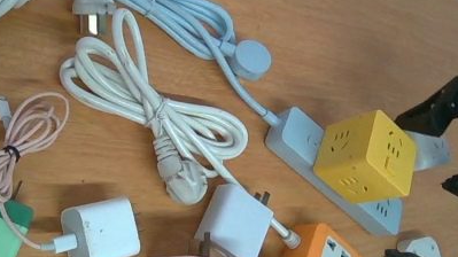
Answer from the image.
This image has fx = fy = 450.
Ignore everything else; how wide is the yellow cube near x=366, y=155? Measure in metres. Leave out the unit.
0.093
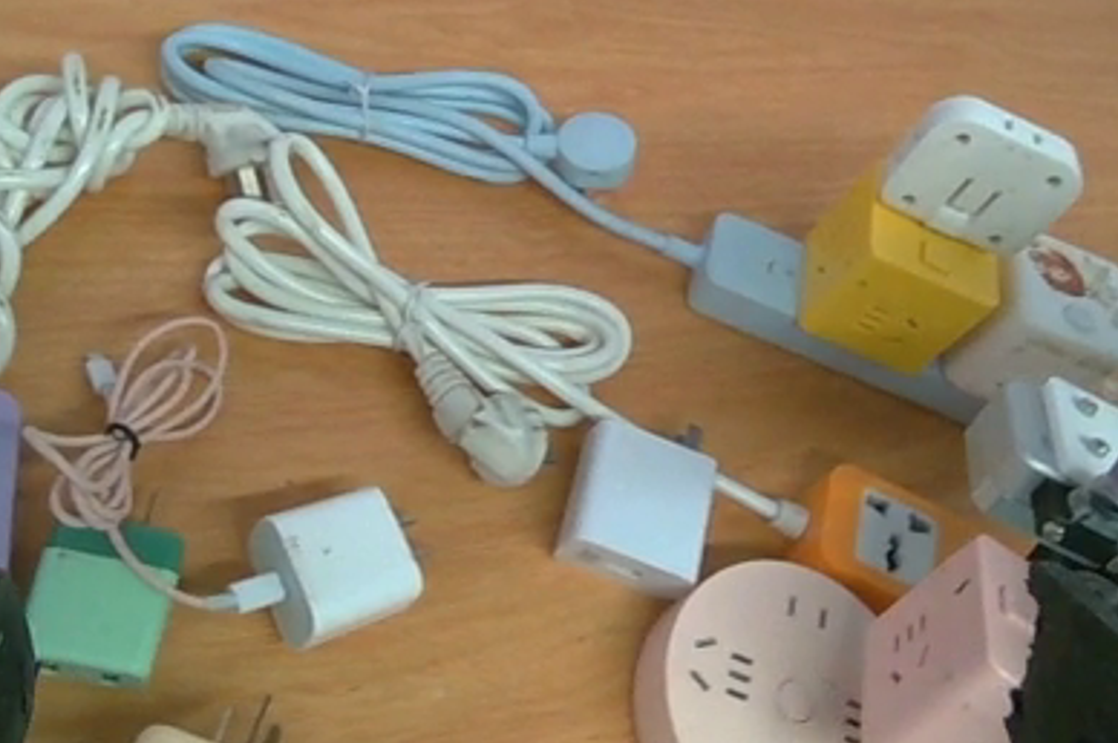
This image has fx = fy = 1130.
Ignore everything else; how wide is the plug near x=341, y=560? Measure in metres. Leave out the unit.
0.044
